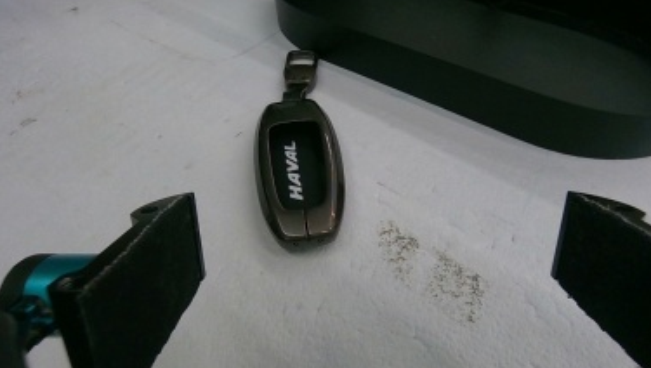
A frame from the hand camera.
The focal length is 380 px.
**Question:** How far back from the lens is the black oval tray at (490, 96)?
**Answer:** about 19.6 cm

**Question:** Which one is closer up, the spot at (315, 39) or the dark metal car key fob at (301, 181)?
**Answer:** the dark metal car key fob at (301, 181)

**Question:** Would you say the small brown stain at (438, 275) lies more than 7.6 cm from where the camera is? Write 1 for yes and 0 for no.
**Answer:** 1

**Question:** Estimate depth: the spot at (511, 99).
**Answer:** about 19.0 cm

**Question:** distance camera the spot at (172, 243)
**Answer:** about 8.0 cm

**Question:** In this picture, how far from the camera is the spot at (391, 302)?
**Answer:** about 14.6 cm

